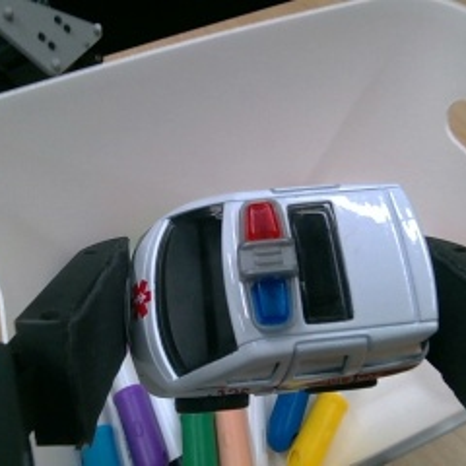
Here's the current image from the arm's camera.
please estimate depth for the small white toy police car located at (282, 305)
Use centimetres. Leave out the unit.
7.4
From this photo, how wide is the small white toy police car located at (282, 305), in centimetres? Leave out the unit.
4.0
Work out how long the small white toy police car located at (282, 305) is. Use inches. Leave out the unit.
2.3
